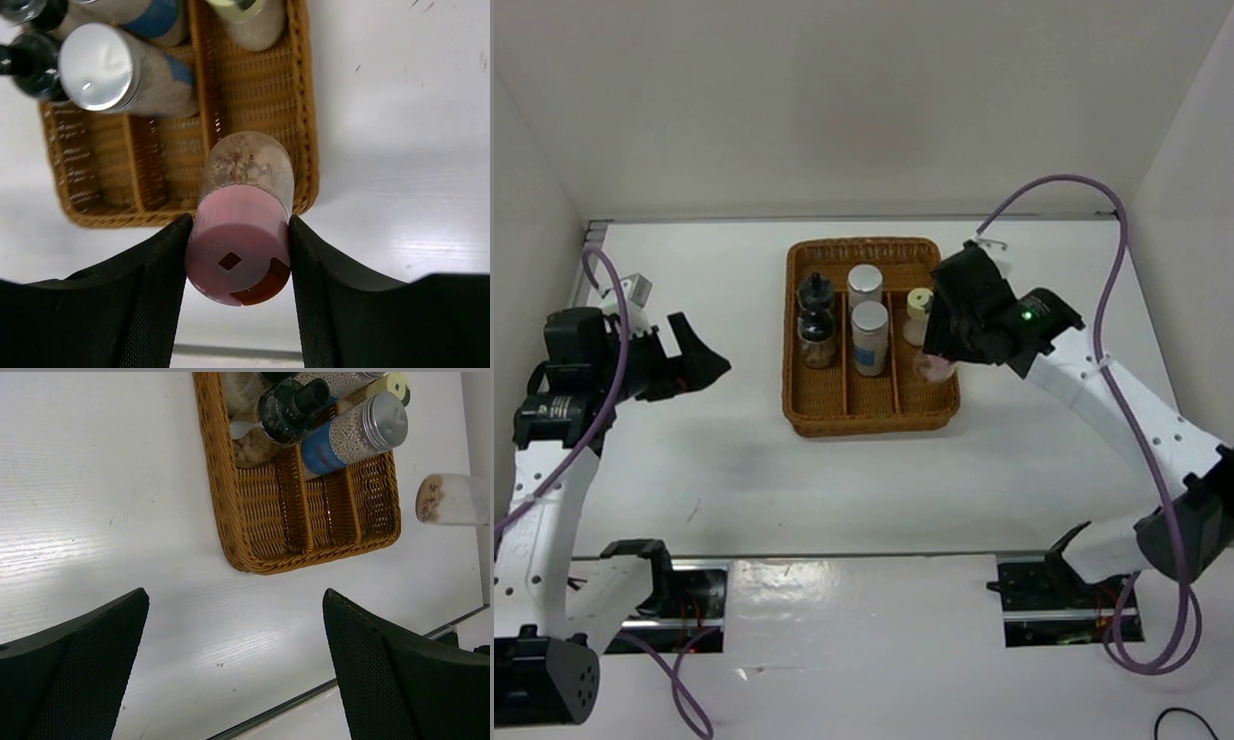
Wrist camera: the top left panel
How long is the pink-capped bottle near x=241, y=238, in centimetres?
Around 8.9 cm long.

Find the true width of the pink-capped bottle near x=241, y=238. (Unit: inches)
I'd say 1.6 in.

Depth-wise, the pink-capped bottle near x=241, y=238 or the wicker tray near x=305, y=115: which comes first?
The pink-capped bottle is closest.

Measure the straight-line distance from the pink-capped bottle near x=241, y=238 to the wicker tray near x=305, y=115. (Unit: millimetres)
It comes to 189 mm.

